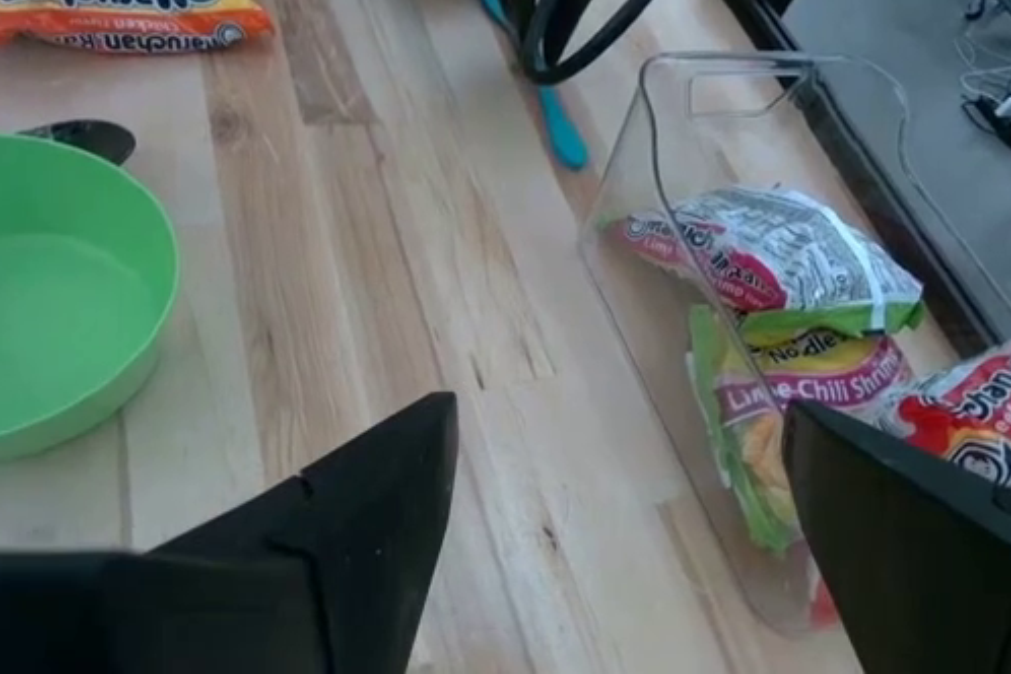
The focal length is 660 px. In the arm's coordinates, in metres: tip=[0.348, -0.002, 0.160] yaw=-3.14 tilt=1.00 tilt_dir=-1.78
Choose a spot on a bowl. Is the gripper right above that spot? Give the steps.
Bowl: at (45, 250)
Going straight down, the gripper lands at: (448, 615)
Error right in the picture ≈ -0.178 m
Error up in the picture ≈ 0.123 m
Picture right, in the arm's axes = (cos(yaw), sin(yaw)) = (cos(-3.14), sin(-3.14)) = (-1.000, -0.002)
Picture up, in the arm's axes = (-sin(yaw), cos(yaw)) = (0.002, -1.000)
Move = error right × picture right + error up × picture up = -0.178 × (-1.000, -0.002) + 0.123 × (0.002, -1.000) = (0.178, -0.123) m
Target = tip + move = (0.348, -0.002) + (0.178, -0.123) = (0.526, -0.125) m
Length of the move = √(0.178² + (-0.123)²) = 0.216 m
Lined up (within 0.02 m)? 0.216 ≥ 0.02, so no
